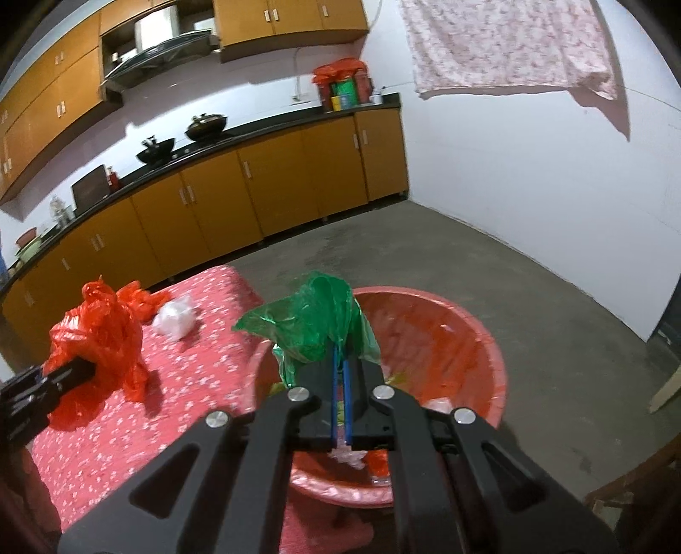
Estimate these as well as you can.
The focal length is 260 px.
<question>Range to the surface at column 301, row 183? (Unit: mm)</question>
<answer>Approximately 1620 millimetres.</answer>
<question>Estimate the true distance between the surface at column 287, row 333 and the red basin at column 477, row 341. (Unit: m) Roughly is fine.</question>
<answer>Approximately 0.24 metres.</answer>
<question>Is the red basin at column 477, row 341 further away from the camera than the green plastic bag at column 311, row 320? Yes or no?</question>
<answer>Yes.</answer>
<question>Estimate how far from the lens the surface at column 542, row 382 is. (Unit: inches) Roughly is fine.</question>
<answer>Approximately 23 inches.</answer>
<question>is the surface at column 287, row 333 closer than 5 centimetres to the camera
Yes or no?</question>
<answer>No.</answer>
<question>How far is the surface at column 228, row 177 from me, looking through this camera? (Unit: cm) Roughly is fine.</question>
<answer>Approximately 141 centimetres.</answer>
